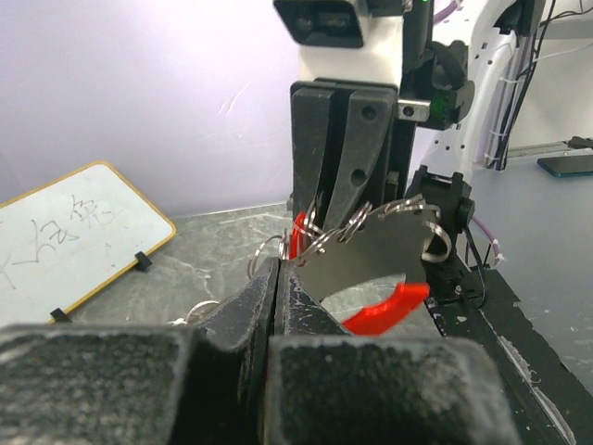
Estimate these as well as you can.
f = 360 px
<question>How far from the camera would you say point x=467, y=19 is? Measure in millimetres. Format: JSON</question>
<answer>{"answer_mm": 340}</answer>
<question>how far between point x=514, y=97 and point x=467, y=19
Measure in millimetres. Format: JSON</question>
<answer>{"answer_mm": 464}</answer>
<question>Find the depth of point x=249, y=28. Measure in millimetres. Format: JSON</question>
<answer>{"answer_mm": 632}</answer>
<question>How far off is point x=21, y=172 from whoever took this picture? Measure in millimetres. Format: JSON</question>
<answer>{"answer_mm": 733}</answer>
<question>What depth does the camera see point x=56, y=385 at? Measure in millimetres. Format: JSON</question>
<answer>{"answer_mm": 32}</answer>
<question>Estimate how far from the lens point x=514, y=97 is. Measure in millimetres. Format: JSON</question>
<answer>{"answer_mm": 711}</answer>
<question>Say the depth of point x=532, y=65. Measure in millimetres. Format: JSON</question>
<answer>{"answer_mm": 669}</answer>
